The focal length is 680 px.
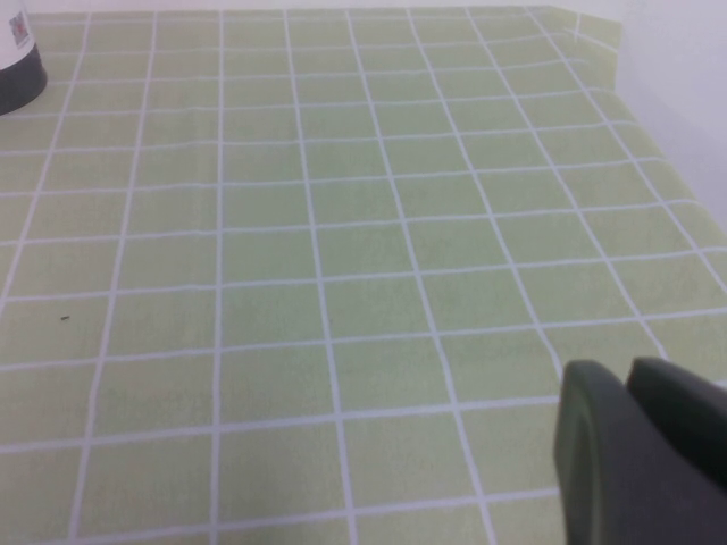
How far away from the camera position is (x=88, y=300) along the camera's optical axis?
328 millimetres

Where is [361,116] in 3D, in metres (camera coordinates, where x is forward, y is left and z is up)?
(0.449, -0.005, 0.108)

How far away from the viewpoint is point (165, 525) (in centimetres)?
25.2

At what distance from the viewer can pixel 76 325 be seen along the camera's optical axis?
317mm

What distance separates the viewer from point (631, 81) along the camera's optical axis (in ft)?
1.690

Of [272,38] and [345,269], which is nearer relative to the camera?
[345,269]

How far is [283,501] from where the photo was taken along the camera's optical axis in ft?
0.851

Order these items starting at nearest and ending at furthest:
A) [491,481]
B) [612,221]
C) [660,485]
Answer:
[660,485], [491,481], [612,221]

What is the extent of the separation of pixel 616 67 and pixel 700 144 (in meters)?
0.108

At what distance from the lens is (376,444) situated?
0.278 metres

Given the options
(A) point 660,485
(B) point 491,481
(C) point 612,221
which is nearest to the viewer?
(A) point 660,485

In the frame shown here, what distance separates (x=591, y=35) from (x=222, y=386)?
16.68 inches

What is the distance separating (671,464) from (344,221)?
0.992 ft

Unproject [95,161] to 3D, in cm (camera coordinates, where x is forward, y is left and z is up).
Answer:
(40.5, 15.2, 7.0)

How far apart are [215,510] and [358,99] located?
0.299 m

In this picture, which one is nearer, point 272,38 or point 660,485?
point 660,485

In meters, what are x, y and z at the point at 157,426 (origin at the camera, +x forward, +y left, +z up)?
(0.280, 0.080, -0.060)

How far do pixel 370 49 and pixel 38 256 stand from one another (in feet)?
0.936

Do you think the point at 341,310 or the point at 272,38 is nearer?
the point at 341,310

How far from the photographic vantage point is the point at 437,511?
0.259 metres

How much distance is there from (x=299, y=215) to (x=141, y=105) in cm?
15.1

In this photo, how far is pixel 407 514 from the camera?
10.12 inches

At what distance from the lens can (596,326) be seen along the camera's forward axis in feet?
1.079
